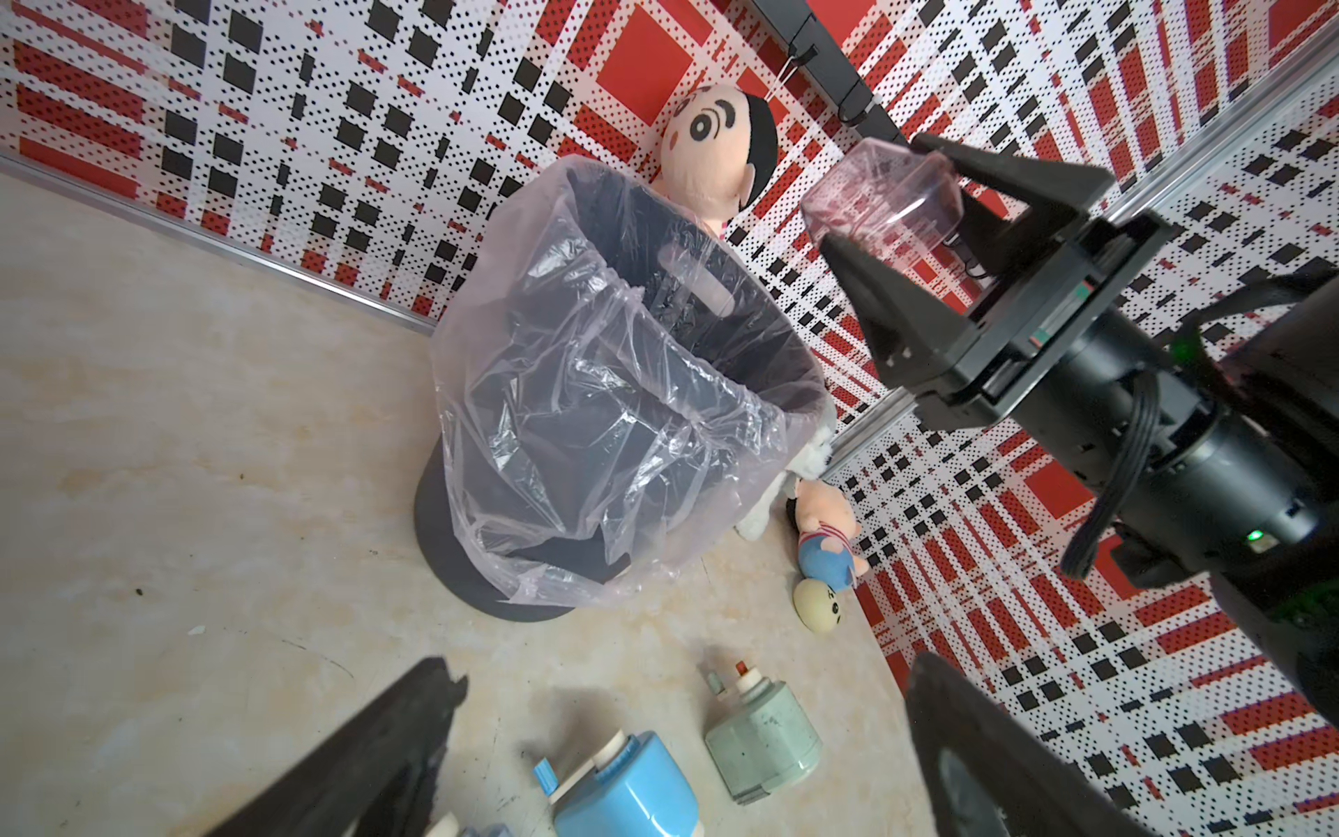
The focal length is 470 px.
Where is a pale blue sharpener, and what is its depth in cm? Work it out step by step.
Position in the image: (625, 794)
Opposite edges: (540, 783), (687, 783)
Span in pixels = 687 - 540 = 147 px
Real span: about 9.9 cm
Distance = focal length * real span / span in pixels = 470 * 9.9 / 147 = 31.7 cm
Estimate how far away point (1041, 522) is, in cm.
69.5
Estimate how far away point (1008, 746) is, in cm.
6.8
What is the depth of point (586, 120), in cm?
47.7
